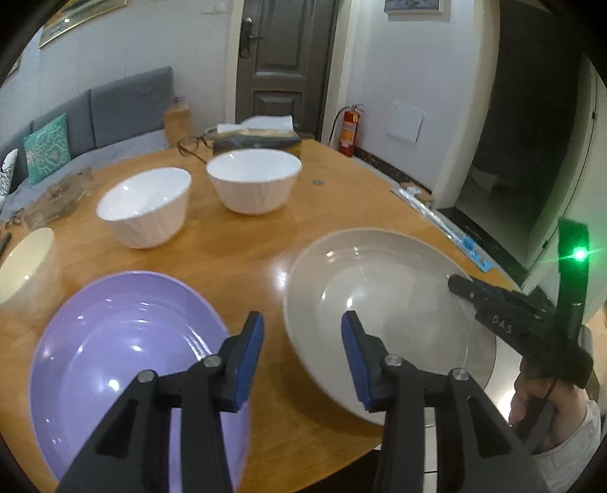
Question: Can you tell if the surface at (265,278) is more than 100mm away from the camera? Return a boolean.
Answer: true

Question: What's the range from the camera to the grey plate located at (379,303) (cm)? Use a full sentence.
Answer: Relative to the camera, the grey plate located at (379,303) sits at a depth of 18.1cm.

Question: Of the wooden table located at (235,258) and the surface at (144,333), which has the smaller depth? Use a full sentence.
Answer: Of the two, the wooden table located at (235,258) and the surface at (144,333), the one nearest the camera is the surface at (144,333).

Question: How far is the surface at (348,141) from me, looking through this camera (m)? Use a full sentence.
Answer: The z-distance from the camera to the surface at (348,141) is 1.856m.

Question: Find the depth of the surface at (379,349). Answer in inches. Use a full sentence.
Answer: Relative to the camera, the surface at (379,349) sits at a depth of 3.3in.

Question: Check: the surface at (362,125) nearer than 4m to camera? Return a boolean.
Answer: true

